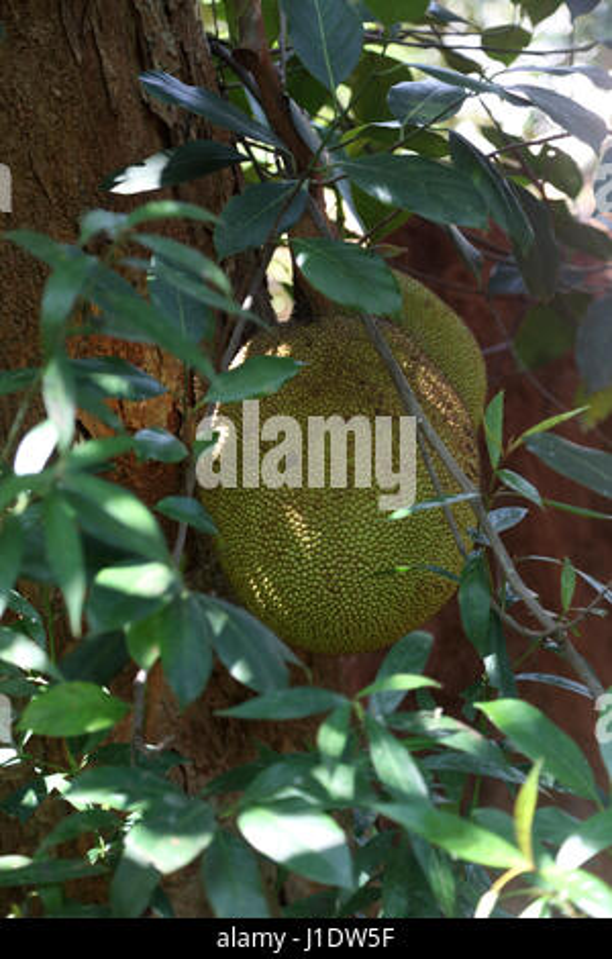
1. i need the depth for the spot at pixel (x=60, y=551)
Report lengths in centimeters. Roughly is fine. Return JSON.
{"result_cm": 104}
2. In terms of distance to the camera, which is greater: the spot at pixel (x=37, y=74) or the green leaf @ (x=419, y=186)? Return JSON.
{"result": "spot at pixel (x=37, y=74)"}
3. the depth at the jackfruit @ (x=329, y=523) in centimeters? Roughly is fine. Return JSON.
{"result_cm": 162}
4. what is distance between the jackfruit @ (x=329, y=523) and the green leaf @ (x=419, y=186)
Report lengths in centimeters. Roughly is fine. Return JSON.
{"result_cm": 36}
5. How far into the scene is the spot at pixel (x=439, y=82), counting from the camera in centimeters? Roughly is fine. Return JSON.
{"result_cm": 158}
